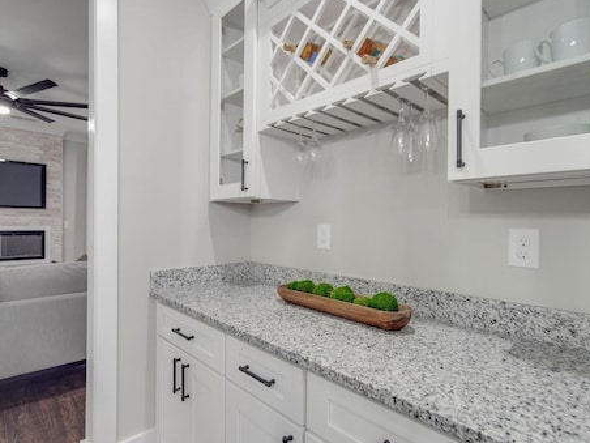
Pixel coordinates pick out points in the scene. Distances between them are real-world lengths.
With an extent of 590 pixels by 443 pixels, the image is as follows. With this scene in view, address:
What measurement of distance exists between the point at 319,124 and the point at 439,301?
2.77 ft

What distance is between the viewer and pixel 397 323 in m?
1.06

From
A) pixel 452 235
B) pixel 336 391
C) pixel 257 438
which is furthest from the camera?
pixel 452 235

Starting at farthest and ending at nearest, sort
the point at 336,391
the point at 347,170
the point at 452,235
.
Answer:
1. the point at 347,170
2. the point at 452,235
3. the point at 336,391

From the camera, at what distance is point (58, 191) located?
5.07 m

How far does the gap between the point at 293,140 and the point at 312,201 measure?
1.06 feet

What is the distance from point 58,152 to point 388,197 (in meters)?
5.61

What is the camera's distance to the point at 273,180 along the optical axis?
164 centimetres

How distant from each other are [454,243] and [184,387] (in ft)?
3.84

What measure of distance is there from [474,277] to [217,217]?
127 cm

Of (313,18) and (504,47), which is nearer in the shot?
(504,47)

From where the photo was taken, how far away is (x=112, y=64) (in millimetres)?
1451

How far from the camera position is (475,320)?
1.16 m

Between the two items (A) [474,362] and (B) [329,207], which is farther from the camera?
(B) [329,207]

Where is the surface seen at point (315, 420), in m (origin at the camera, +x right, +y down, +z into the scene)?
(0.05, 0.51, 0.86)

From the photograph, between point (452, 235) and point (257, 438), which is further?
point (452, 235)

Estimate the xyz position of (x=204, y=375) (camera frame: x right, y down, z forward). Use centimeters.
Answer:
(-34, 57, 123)

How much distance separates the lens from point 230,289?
1.65m

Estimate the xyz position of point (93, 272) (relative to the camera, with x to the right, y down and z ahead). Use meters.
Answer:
(-0.89, 0.22, 1.42)

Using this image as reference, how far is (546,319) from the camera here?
1035mm

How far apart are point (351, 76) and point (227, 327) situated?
3.29 feet

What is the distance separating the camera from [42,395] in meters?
2.17

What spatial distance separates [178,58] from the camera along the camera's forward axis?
1696 mm
